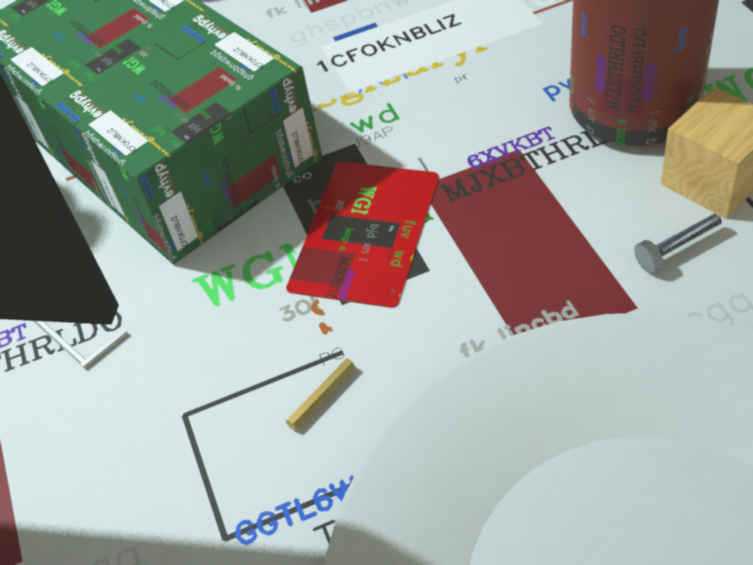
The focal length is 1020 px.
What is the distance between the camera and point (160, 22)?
514 millimetres

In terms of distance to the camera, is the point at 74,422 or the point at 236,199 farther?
the point at 236,199

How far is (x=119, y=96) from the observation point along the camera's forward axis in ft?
1.578

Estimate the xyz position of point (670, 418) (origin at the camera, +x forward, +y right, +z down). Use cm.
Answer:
(40.1, 11.5, 5.3)

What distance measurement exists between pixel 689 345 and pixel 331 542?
0.163 meters

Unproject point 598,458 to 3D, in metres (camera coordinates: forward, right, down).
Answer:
(0.396, 0.086, 0.068)

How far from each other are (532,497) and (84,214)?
10.72 inches

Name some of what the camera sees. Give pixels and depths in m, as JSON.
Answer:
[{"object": "block", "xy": [712, 153], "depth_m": 0.449}, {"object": "hex key", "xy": [74, 352], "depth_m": 0.462}]

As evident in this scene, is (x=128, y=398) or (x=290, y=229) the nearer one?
(x=128, y=398)

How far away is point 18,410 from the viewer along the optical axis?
0.449 m

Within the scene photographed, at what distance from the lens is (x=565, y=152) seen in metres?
0.508

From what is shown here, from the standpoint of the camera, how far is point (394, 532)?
1.239ft

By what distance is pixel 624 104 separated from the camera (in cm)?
47.9

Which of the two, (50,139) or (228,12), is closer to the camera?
(50,139)

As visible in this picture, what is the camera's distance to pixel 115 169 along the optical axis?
0.464 meters

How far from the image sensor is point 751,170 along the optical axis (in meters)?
0.459

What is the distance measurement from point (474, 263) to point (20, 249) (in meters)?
0.226

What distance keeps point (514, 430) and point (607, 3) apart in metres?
0.189
